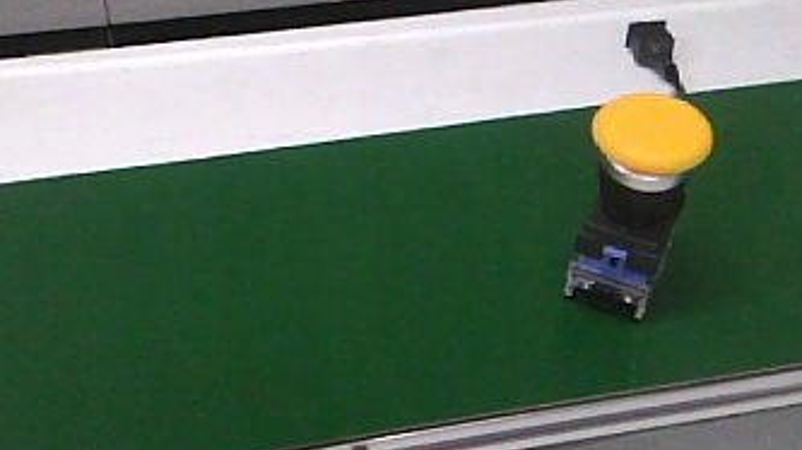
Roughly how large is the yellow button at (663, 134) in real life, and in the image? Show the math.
True span ≈ 3.7 cm
Endpoints: (593, 134), (711, 134)
Apparent span = 711 - 593 = 118 px
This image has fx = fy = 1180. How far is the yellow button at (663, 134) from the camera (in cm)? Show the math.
Distance = focal length · true span / apparent span = 1180 · 3.7 / 118 = 37.0 cm
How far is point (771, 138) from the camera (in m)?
0.493
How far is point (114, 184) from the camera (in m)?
0.471
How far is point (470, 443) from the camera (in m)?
0.399
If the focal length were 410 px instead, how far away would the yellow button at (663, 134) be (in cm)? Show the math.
Distance = focal length · true span / apparent span = 410 · 3.7 / 118 = 12.9 cm
